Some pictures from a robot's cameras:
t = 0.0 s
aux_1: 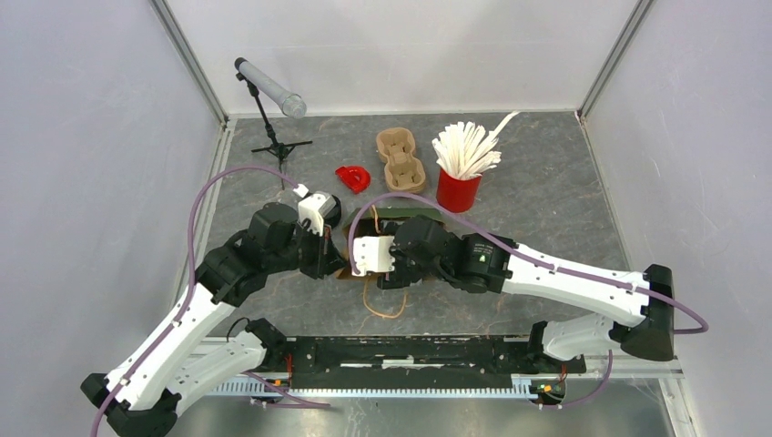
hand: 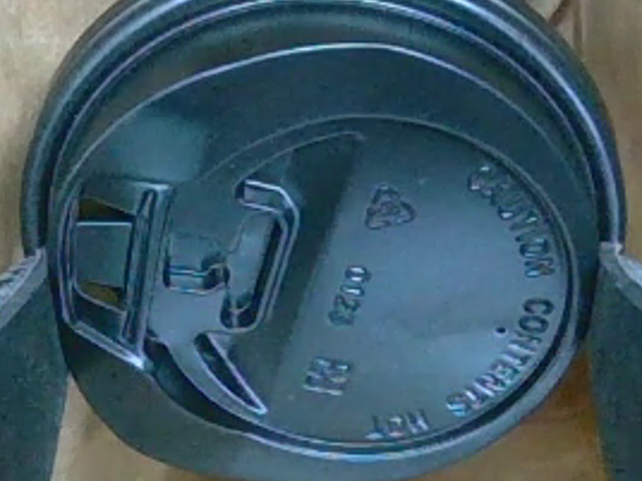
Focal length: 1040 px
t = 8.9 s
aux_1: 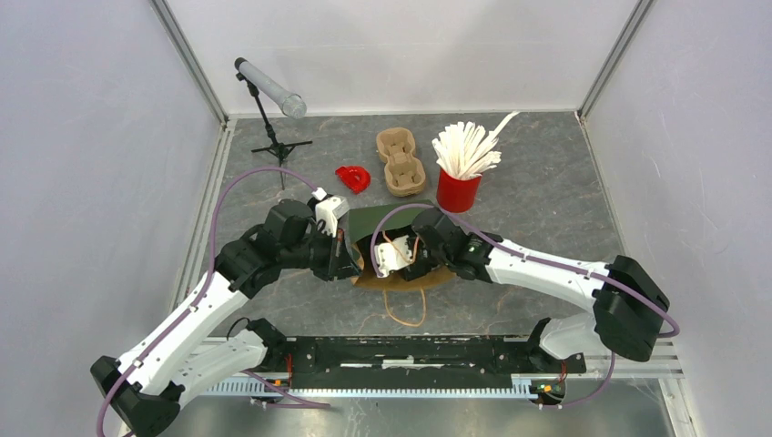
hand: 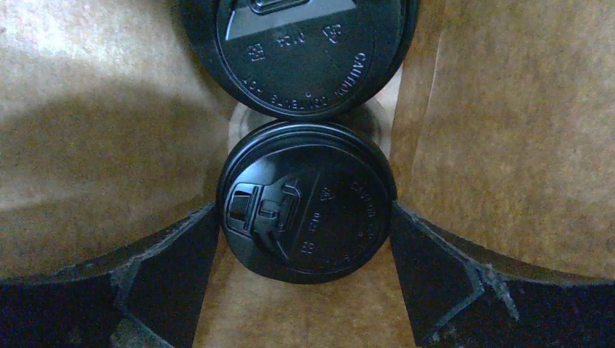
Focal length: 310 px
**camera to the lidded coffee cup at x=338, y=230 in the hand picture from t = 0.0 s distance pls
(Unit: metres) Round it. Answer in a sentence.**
The camera sees the lidded coffee cup at x=338, y=230 in the hand picture from t = 0.0 s at a depth of 0.14 m.

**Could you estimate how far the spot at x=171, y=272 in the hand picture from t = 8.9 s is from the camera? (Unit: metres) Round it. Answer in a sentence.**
The distance from the camera to the spot at x=171, y=272 in the hand picture from t = 8.9 s comes out to 0.10 m.

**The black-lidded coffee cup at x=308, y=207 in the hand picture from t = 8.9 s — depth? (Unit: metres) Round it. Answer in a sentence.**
The photo places the black-lidded coffee cup at x=308, y=207 in the hand picture from t = 8.9 s at a depth of 0.14 m.

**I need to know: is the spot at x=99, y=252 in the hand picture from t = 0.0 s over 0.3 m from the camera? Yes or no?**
no

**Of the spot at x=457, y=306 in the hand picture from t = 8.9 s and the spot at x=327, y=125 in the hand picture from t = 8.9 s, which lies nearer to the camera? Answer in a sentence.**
Between the spot at x=457, y=306 in the hand picture from t = 8.9 s and the spot at x=327, y=125 in the hand picture from t = 8.9 s, the one closer to the camera is the spot at x=457, y=306 in the hand picture from t = 8.9 s.

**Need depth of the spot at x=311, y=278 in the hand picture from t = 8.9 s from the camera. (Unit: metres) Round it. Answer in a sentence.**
The distance between the lens and the spot at x=311, y=278 in the hand picture from t = 8.9 s is 0.15 m.

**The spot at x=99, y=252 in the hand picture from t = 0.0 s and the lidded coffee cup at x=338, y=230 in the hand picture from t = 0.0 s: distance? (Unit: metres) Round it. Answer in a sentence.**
The lidded coffee cup at x=338, y=230 in the hand picture from t = 0.0 s lies at a distance from the spot at x=99, y=252 in the hand picture from t = 0.0 s of about 0.03 m.

